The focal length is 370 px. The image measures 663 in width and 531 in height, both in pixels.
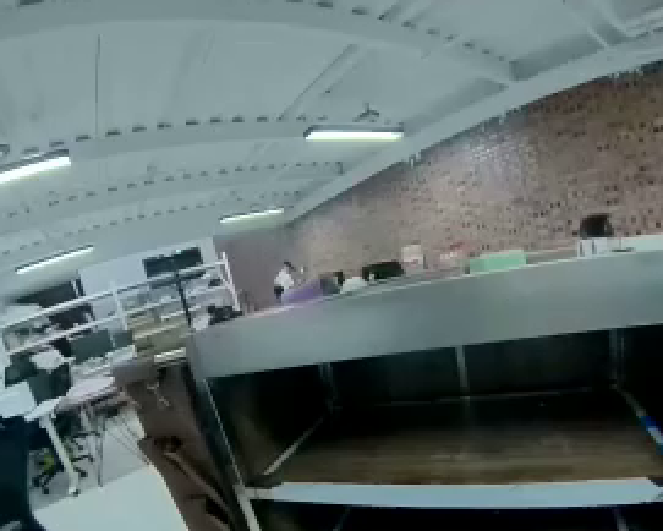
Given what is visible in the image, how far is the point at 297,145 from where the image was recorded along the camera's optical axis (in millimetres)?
4927

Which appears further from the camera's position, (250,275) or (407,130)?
(250,275)

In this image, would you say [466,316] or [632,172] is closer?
[466,316]

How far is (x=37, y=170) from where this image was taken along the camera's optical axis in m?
2.464

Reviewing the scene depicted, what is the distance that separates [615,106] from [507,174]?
126.4cm

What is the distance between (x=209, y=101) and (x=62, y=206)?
2.408 meters

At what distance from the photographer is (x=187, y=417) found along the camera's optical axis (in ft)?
2.067

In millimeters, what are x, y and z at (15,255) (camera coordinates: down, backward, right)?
(-443, -4470, -4391)

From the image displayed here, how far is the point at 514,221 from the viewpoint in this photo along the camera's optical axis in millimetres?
3848

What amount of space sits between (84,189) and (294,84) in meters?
2.722

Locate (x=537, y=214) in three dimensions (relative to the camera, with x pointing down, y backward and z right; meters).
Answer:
(-0.620, -3.628, 2.071)

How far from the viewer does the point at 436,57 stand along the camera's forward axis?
3049 mm

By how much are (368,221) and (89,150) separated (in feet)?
12.308

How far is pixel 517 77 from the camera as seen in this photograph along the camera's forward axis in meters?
3.631

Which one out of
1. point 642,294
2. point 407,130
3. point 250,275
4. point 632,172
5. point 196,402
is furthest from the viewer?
point 250,275

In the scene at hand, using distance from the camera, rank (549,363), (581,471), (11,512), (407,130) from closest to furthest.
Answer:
(581,471)
(549,363)
(11,512)
(407,130)

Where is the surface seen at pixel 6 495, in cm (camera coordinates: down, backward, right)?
(78.1, -98.1, -131.5)

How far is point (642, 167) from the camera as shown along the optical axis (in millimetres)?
2739

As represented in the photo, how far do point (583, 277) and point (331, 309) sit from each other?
11.82 inches

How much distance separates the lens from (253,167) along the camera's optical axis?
208.05 inches

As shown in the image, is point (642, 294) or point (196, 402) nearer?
point (642, 294)

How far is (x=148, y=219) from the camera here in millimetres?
5177

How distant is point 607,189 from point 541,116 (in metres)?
0.970
